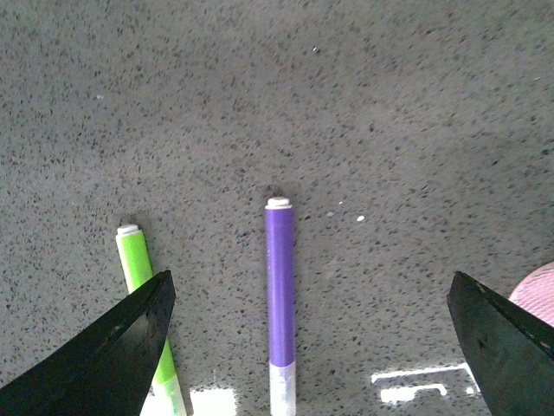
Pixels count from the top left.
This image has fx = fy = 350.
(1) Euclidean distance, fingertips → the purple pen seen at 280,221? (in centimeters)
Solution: 9.4 cm.
